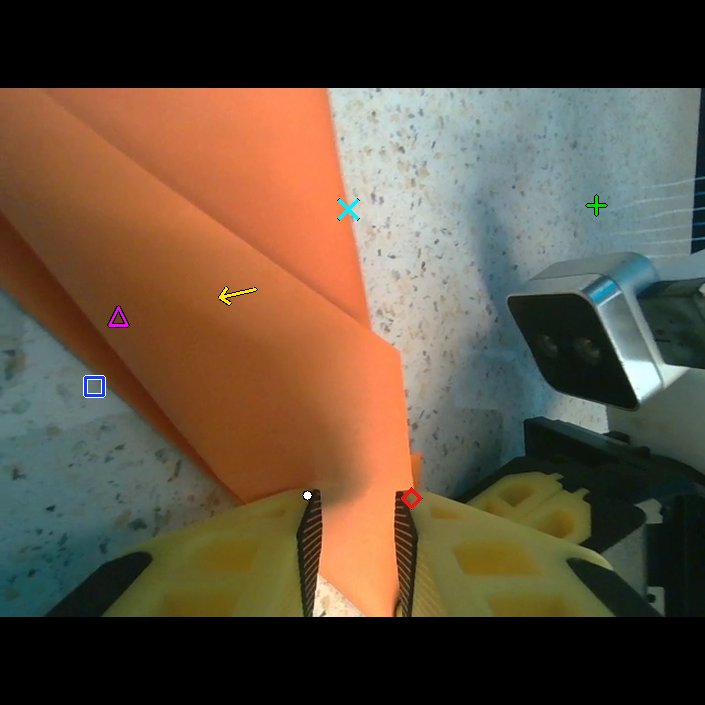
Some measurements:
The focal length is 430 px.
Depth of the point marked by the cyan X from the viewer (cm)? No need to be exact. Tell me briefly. The camera is 11 centimeters from the point marked by the cyan X.
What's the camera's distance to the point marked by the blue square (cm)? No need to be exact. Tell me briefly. It's roughly 7 centimeters from the lens.
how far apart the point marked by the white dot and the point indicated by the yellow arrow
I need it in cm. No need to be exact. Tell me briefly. They're about 4 centimeters apart.
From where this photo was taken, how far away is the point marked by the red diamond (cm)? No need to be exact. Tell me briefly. 8 centimeters.
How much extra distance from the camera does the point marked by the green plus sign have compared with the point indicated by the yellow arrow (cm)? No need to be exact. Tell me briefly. Roughly 17 centimeters.
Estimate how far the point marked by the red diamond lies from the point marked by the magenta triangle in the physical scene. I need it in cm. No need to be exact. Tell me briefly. Best guess: 6 centimeters.
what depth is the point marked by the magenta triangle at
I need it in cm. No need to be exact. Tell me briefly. It's 7 centimeters away.
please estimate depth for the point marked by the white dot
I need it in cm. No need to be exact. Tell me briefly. Depth: 8 centimeters.
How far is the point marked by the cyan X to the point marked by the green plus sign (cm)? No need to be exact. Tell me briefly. It comes to 20 centimeters.
